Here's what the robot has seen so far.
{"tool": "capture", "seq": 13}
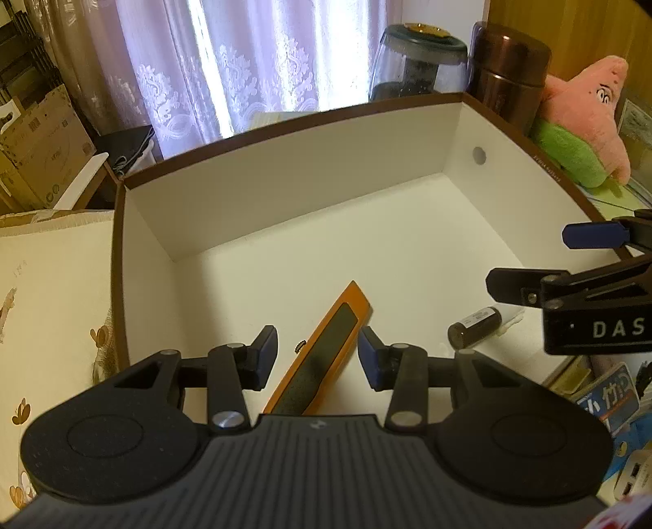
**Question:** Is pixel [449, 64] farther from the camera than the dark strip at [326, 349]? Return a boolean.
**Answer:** True

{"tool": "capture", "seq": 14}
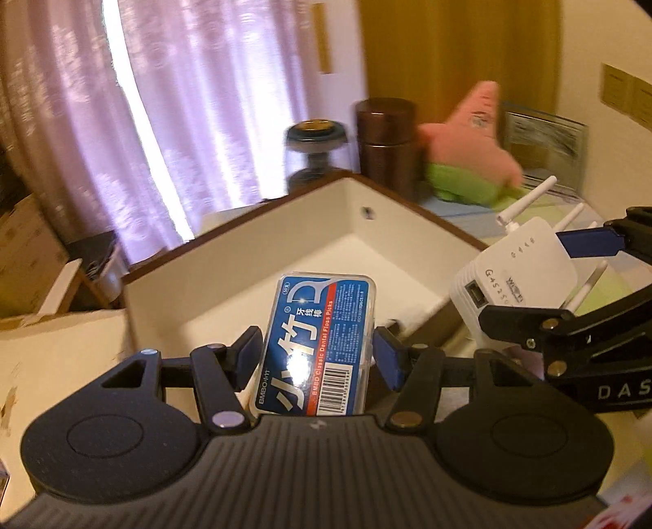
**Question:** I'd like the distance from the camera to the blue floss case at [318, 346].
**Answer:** 140 mm

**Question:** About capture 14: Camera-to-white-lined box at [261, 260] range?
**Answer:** 415 mm

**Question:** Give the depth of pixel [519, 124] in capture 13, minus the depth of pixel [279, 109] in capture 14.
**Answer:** -957 mm

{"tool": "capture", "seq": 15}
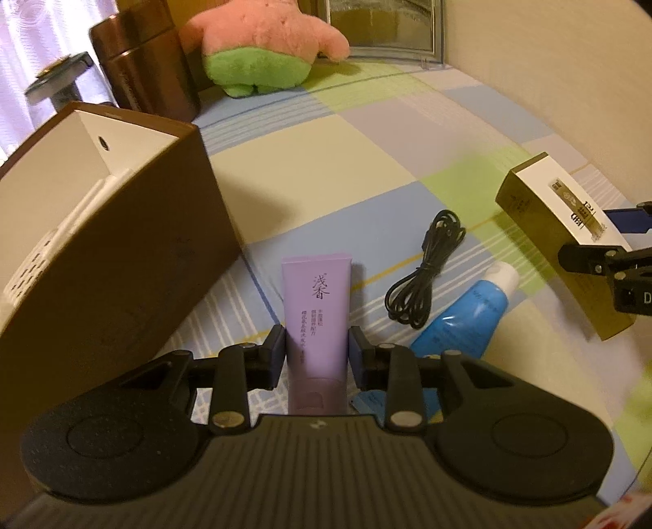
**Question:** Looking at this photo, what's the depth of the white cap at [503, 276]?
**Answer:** 178 mm

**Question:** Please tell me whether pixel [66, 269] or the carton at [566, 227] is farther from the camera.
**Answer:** The carton at [566, 227]

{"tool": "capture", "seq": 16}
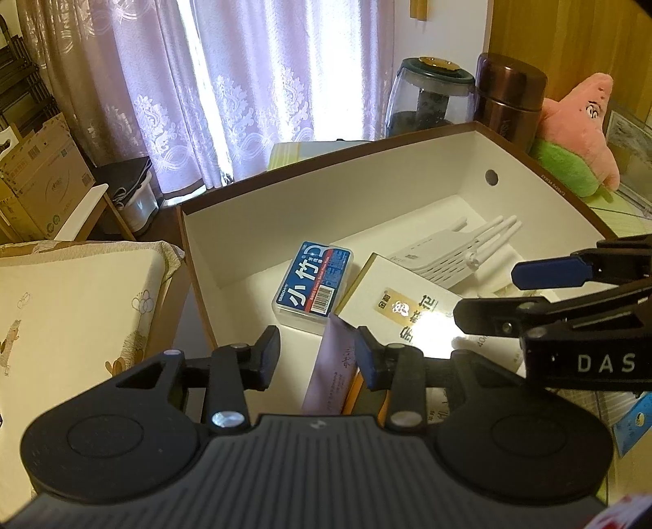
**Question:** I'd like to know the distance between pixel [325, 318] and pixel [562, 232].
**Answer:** 266 mm

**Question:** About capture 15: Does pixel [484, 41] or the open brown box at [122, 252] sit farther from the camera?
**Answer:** Pixel [484, 41]

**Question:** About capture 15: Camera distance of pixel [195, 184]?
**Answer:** 160 mm

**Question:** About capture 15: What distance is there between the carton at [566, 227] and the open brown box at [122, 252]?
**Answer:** 262 mm

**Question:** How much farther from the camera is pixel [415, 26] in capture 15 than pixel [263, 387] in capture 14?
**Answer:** 248 mm

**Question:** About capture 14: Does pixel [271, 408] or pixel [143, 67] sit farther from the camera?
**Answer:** Pixel [143, 67]

